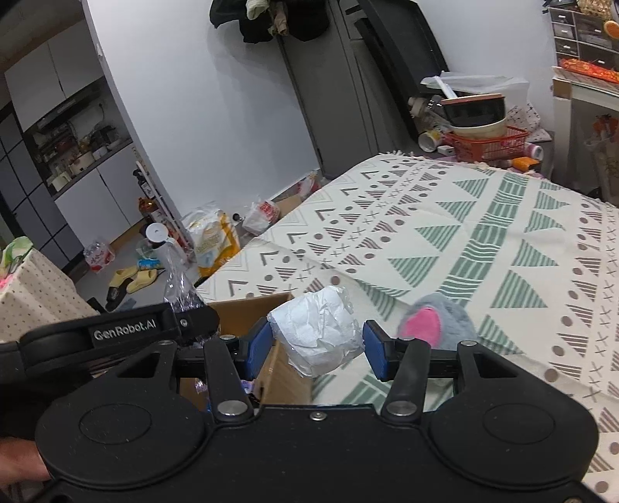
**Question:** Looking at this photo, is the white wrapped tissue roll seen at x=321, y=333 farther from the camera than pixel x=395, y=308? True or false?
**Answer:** false

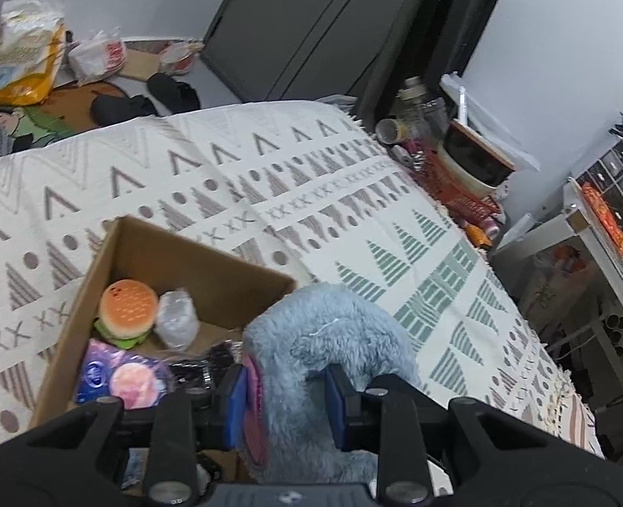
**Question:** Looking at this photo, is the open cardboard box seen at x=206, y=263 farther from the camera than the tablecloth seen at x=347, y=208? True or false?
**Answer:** false

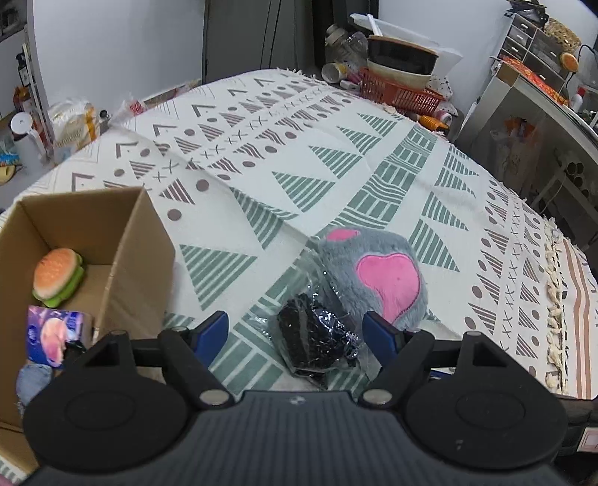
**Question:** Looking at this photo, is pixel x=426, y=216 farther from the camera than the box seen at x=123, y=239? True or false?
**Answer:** true

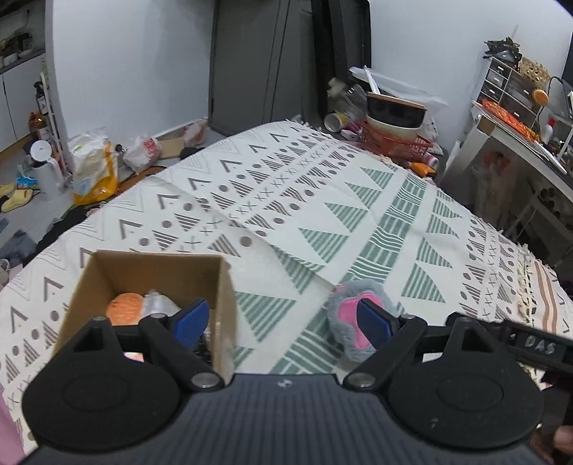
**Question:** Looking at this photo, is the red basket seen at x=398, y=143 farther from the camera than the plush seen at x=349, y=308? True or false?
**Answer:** true

